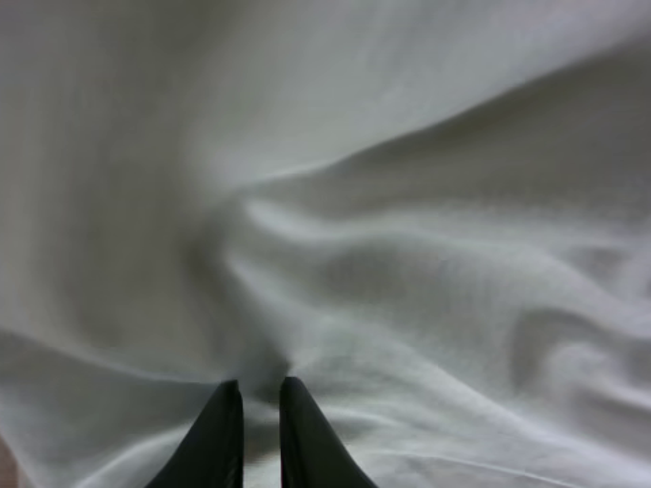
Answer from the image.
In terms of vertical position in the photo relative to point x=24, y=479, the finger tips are further up.
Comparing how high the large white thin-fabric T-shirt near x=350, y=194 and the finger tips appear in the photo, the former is higher.
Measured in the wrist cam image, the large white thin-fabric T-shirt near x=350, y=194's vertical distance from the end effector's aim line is 5 cm up.
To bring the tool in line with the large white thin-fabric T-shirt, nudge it right.
